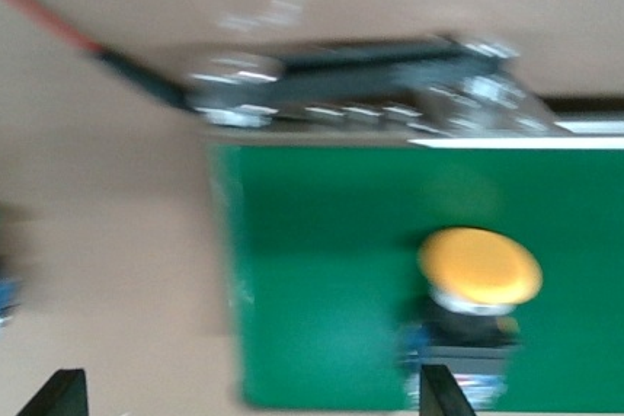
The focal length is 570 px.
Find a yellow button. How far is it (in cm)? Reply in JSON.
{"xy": [477, 265], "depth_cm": 22.1}
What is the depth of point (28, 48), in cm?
26.8
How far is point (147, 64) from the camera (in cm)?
27.0
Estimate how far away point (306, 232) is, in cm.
23.4
